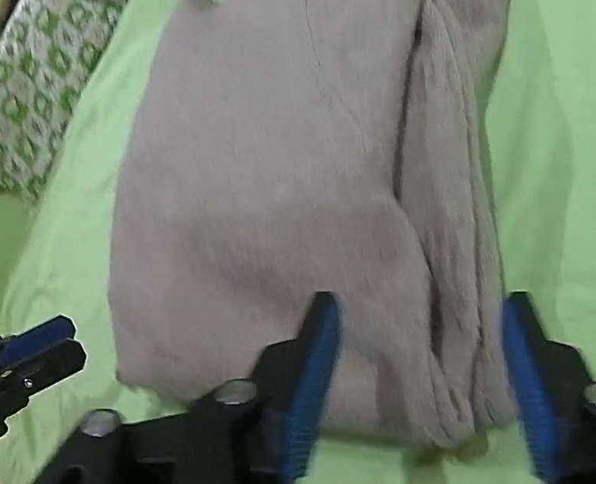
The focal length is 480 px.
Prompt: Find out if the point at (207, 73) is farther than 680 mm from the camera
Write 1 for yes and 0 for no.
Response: 0

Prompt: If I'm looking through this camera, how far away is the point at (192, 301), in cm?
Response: 23.2 cm or so.

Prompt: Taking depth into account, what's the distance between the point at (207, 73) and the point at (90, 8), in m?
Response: Roughly 0.479 m.

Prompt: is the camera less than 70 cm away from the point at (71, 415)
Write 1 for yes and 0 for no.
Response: 1

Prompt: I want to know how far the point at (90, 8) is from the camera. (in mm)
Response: The camera is 599 mm from the point at (90, 8).

